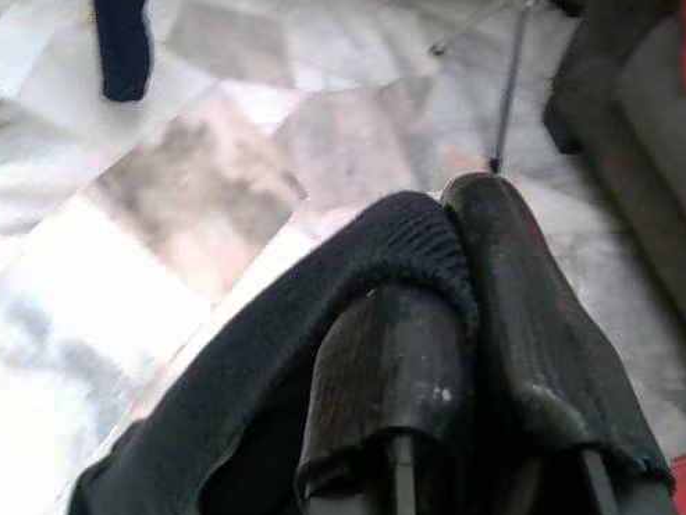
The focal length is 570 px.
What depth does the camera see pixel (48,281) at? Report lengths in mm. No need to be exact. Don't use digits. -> Seven hundred ninety-six millimetres
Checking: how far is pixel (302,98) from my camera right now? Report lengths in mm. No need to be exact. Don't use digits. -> One thousand one hundred twenty-five millimetres
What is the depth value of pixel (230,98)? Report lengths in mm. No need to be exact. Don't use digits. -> One thousand seventy-eight millimetres
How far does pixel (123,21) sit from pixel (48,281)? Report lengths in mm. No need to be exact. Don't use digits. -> Three hundred ninety-five millimetres
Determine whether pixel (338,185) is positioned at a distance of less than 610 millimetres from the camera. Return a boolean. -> False
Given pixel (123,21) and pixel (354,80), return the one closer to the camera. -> Pixel (123,21)
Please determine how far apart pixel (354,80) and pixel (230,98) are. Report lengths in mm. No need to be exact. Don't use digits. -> Two hundred seventy-seven millimetres
